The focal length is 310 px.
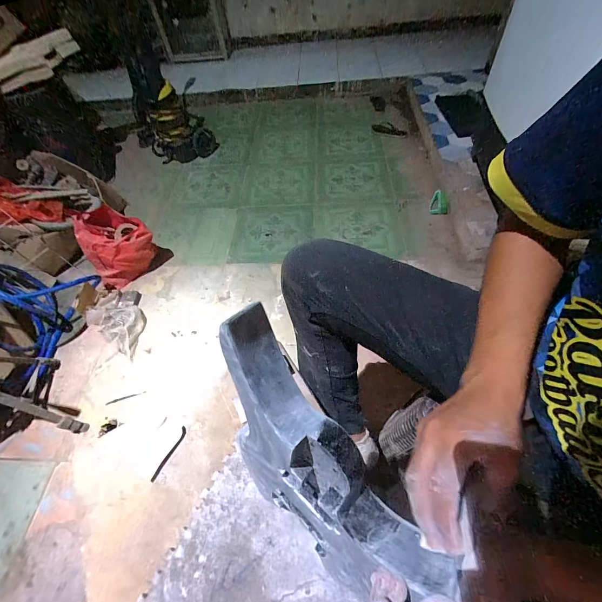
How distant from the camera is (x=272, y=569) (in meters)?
0.453

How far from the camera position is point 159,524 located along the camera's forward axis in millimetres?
498

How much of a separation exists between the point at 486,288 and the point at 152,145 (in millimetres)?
1915

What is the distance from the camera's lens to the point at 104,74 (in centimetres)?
158.1

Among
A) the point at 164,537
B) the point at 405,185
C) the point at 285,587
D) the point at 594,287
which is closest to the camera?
the point at 594,287

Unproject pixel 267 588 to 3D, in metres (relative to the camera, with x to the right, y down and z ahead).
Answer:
(-0.048, 0.414, 0.441)

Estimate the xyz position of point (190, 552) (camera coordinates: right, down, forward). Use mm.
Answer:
(-170, 386, 471)

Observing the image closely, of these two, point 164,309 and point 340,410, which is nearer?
point 340,410

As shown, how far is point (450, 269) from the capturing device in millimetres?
1194

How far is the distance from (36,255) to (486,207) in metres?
1.840

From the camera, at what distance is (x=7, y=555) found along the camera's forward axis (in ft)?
2.677

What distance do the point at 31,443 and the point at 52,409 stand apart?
0.108m

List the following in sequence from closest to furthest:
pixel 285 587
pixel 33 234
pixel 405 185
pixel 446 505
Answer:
pixel 446 505
pixel 285 587
pixel 33 234
pixel 405 185

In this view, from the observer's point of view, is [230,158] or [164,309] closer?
[164,309]

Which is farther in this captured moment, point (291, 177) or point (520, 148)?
point (291, 177)

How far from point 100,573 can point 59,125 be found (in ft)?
5.545

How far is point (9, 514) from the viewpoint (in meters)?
0.870

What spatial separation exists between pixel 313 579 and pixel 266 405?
0.355 meters

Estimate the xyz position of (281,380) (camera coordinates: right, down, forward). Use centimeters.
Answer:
(-1.8, 7.4, 28.6)

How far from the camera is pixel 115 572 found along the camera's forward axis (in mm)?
473

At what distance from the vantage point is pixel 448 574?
22.9 cm

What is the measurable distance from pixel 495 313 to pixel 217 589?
536mm

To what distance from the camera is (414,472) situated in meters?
0.264
